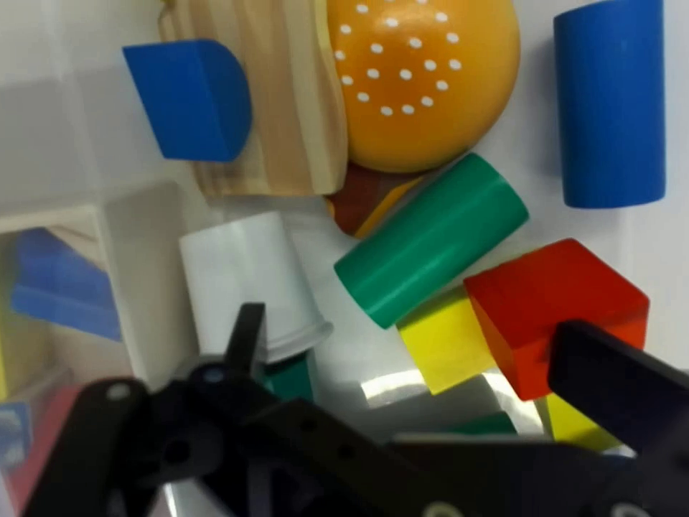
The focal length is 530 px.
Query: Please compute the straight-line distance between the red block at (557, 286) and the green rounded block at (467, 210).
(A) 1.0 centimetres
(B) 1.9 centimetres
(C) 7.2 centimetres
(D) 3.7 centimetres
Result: D
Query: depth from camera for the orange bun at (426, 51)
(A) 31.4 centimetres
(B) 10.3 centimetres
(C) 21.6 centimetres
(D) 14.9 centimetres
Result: D
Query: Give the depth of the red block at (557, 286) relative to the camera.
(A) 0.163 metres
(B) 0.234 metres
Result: A
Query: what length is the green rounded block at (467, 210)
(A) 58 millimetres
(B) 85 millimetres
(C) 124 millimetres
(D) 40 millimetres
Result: A
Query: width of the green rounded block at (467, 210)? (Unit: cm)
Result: 2.7 centimetres
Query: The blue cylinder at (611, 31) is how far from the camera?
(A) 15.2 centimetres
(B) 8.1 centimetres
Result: A
